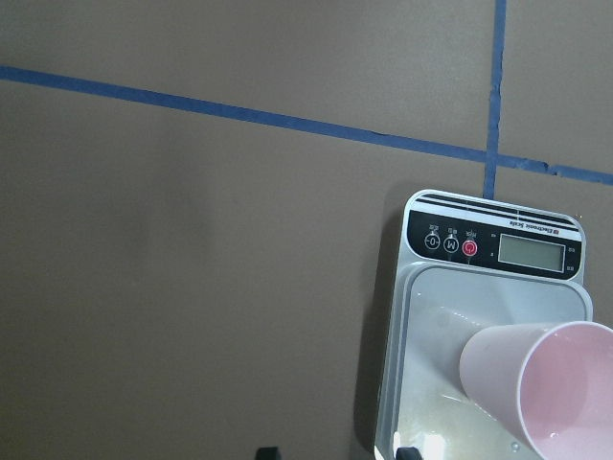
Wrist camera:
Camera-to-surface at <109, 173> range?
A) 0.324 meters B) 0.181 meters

A

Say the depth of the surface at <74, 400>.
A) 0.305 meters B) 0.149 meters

A

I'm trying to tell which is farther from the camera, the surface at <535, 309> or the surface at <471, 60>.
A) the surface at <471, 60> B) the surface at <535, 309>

A

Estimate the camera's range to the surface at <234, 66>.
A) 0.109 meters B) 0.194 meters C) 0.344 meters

C

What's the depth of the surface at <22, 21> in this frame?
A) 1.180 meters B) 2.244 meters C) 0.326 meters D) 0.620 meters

C

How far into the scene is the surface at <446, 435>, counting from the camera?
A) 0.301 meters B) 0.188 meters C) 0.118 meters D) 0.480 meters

A

